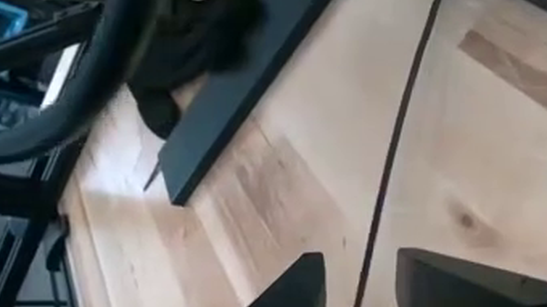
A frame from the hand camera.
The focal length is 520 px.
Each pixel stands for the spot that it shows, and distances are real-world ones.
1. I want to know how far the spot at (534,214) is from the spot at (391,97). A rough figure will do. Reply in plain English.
The spot at (391,97) lies at a distance from the spot at (534,214) of about 88 mm.
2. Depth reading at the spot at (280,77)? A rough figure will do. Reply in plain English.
The range from the camera to the spot at (280,77) is 312 mm.
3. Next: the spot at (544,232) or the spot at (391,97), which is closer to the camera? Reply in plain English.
Out of the spot at (544,232) and the spot at (391,97), closest to the camera is the spot at (544,232).
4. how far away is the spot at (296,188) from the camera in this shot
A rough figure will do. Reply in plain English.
The spot at (296,188) is at a depth of 279 mm.
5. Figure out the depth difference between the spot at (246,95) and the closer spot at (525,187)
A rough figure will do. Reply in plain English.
Compared with the spot at (525,187), the spot at (246,95) is farther from the lens by 139 mm.
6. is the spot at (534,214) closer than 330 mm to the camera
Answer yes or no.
yes
